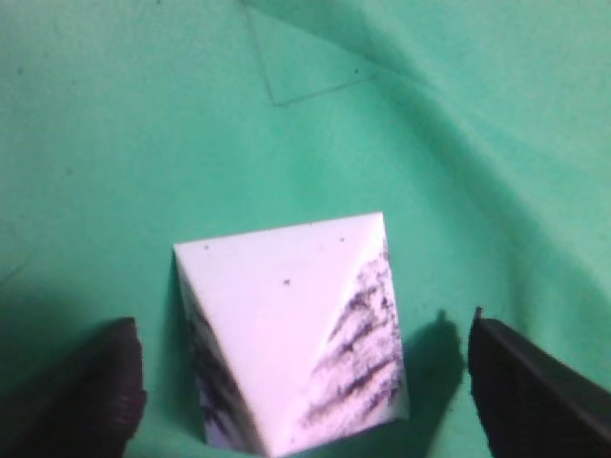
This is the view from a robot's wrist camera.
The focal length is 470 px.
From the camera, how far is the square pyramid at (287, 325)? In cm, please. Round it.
13 centimeters, roughly.
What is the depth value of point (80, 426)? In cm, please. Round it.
It's 7 centimeters away.
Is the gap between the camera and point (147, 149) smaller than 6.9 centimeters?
No
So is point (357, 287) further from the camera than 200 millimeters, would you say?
No
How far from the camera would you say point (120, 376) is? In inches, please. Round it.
That's 4 inches.
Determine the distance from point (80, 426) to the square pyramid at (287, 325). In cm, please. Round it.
The distance is about 6 centimeters.
